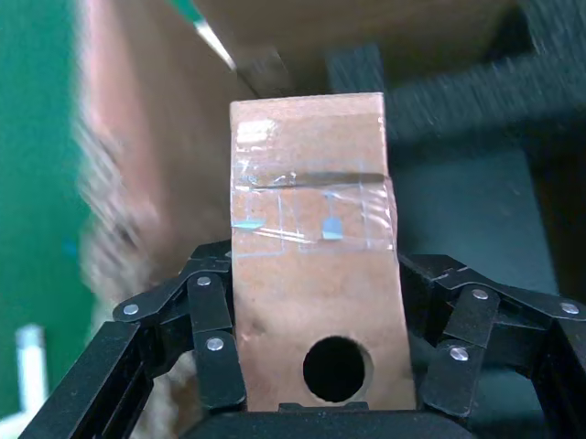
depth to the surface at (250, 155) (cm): 13.4
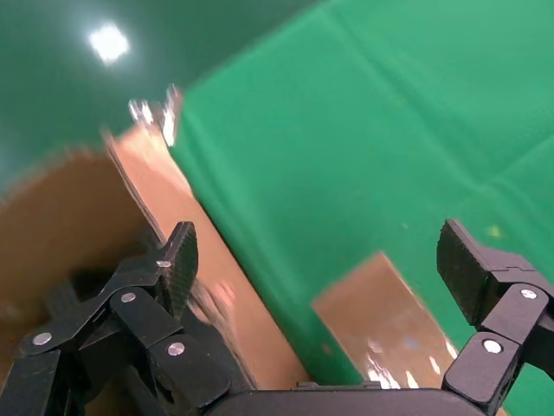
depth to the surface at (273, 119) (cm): 44.8
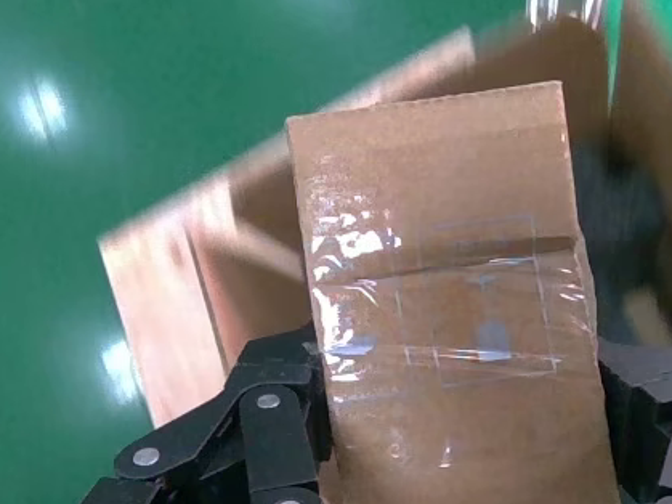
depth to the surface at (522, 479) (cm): 12.5
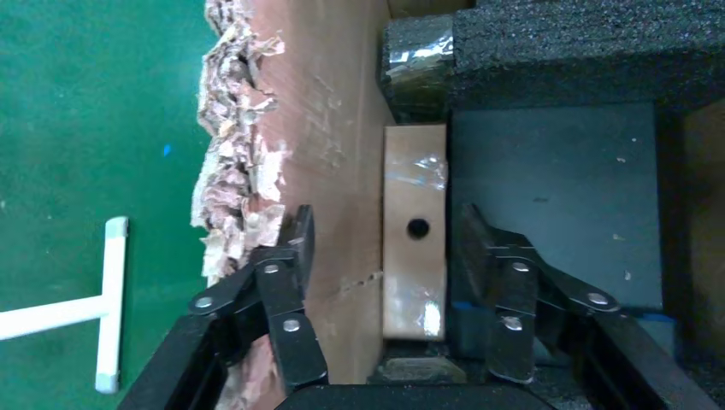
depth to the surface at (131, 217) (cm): 38.6
